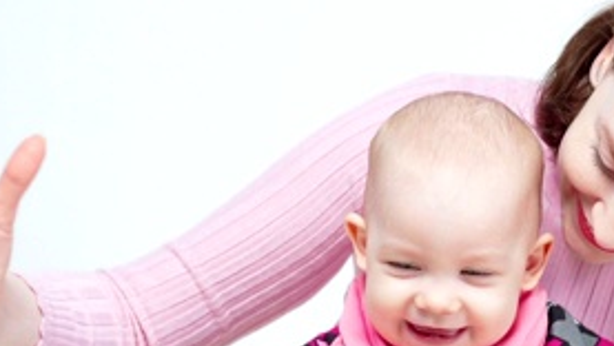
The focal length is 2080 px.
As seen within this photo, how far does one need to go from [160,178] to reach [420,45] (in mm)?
682

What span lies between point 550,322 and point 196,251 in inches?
18.5

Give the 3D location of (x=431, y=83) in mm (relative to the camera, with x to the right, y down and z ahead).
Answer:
(152, -110, 2537)

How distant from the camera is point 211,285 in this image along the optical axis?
2.48m

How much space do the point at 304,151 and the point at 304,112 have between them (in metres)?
1.91

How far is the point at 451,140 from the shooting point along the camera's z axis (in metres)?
2.12

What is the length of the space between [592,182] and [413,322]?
26 centimetres

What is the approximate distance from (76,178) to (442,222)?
2.27 meters

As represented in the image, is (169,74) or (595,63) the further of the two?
(169,74)

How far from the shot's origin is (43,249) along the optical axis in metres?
4.03

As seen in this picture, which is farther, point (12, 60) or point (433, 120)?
point (12, 60)

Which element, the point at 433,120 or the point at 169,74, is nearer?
the point at 433,120

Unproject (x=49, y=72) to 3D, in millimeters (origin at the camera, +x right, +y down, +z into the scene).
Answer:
(-547, -215, 4486)

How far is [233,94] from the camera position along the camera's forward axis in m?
4.50

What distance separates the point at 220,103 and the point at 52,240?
0.58 metres

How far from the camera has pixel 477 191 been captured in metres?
2.09

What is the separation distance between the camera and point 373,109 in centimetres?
253

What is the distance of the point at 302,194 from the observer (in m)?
2.50

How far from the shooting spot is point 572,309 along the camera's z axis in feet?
8.24

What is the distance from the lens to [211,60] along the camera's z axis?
4.57 meters

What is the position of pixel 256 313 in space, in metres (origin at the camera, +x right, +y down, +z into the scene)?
(-0.06, 0.17, 2.54)
